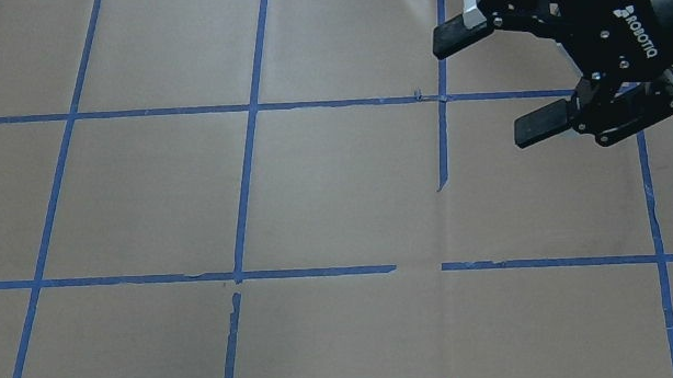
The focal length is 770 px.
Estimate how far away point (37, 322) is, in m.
0.881
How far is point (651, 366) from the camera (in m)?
0.824
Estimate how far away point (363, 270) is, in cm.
88.9
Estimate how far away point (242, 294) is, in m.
0.882
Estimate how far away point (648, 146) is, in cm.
93.8
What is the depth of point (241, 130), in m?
0.981
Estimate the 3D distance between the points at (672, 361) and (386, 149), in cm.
42.2
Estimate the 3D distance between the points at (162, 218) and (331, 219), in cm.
21.0
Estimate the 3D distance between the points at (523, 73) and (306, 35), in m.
0.299
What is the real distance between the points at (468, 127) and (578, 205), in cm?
17.1
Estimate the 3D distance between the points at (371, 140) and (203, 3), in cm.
34.3
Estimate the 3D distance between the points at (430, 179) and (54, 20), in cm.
60.0
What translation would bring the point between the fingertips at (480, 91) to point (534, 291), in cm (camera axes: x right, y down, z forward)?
8.7, 13.1, 39.3
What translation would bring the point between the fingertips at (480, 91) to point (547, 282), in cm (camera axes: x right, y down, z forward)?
10.3, 12.0, 39.5
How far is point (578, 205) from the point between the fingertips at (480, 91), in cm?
45.6
